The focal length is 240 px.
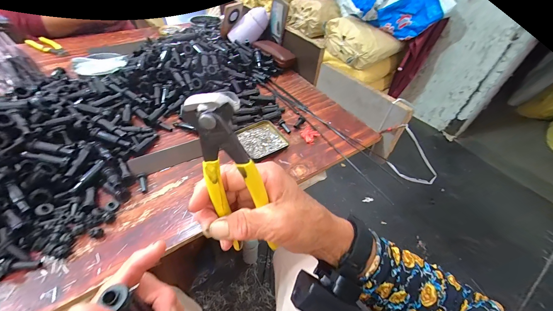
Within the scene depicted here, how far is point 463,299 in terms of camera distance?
0.250m

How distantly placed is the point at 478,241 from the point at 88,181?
1499 mm

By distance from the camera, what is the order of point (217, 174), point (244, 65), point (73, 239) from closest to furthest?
point (217, 174) → point (73, 239) → point (244, 65)

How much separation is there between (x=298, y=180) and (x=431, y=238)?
3.251ft

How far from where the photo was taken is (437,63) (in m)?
1.420

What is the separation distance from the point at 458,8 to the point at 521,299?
4.469 feet

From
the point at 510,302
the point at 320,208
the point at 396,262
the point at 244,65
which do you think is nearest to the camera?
the point at 320,208

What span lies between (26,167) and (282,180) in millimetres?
440

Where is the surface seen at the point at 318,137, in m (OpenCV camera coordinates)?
(0.097, -0.041, 0.552)

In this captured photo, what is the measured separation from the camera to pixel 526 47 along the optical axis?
1066 millimetres

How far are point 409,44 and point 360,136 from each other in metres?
1.128

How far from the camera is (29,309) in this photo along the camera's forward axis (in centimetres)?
29.4

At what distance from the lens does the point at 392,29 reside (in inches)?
51.69

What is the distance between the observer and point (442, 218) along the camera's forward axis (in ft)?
3.868

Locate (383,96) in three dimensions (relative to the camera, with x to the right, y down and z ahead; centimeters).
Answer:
(23.9, -13.2, 53.1)

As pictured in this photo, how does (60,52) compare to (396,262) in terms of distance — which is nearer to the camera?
(396,262)

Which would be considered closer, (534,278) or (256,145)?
(256,145)

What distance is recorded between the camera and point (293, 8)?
166.3 centimetres

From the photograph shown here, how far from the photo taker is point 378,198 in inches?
49.77

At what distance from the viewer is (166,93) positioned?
1.842 feet

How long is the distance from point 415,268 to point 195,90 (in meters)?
0.544

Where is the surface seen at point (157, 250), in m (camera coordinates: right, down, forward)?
(-0.096, 0.077, 0.193)

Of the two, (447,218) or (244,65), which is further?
(447,218)
